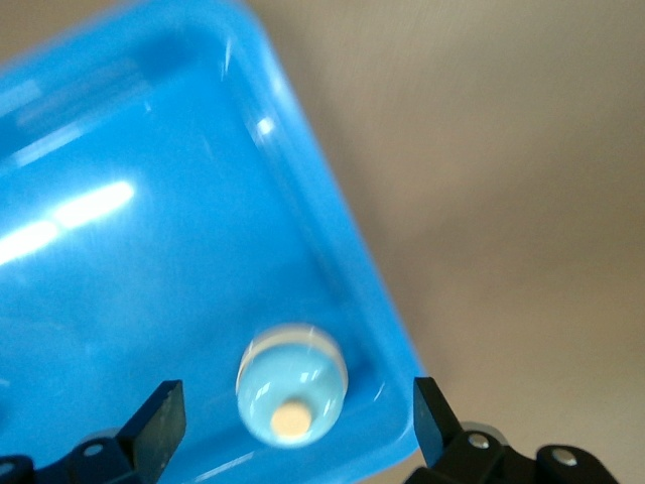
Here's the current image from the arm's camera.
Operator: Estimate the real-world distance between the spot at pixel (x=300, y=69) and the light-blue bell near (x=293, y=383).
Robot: It's about 16.0 centimeters.
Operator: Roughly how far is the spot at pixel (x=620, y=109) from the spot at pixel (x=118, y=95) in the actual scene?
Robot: 26.6 centimeters or so.
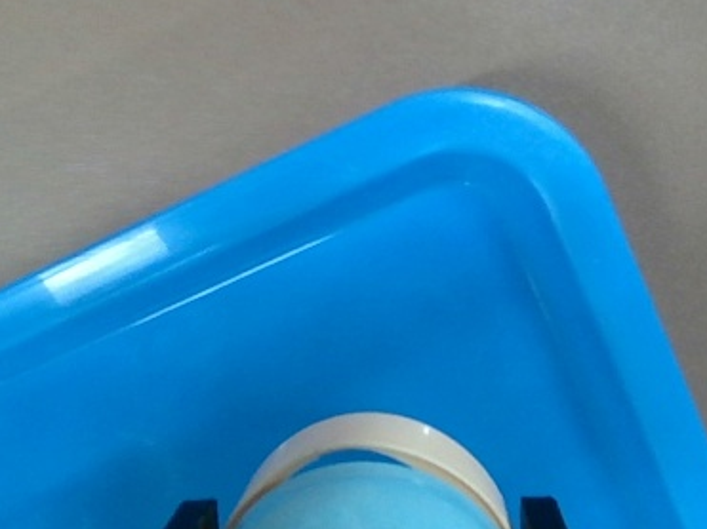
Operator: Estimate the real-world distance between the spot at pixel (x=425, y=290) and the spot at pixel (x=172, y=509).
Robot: It's about 10.4 centimeters.
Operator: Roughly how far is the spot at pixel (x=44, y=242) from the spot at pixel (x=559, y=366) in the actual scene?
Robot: 15.1 centimeters or so.
